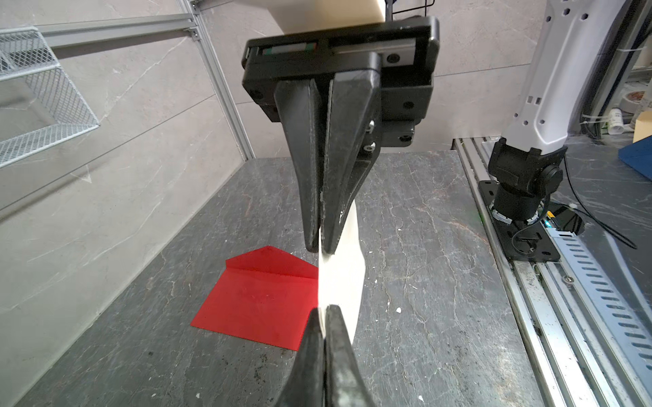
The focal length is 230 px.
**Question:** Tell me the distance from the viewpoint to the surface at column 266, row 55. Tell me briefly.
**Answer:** The z-distance from the camera to the surface at column 266, row 55 is 117 mm.

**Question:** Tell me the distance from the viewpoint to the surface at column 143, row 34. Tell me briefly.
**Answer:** The z-distance from the camera to the surface at column 143, row 34 is 531 mm.

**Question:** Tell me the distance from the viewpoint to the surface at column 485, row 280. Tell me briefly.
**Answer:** The z-distance from the camera to the surface at column 485, row 280 is 355 mm.

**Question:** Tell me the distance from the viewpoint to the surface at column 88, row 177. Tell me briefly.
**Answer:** The z-distance from the camera to the surface at column 88, row 177 is 453 mm.

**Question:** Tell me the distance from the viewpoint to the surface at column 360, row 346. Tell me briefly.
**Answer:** The z-distance from the camera to the surface at column 360, row 346 is 318 mm.

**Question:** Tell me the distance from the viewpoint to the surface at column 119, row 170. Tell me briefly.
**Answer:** The z-distance from the camera to the surface at column 119, row 170 is 502 mm.

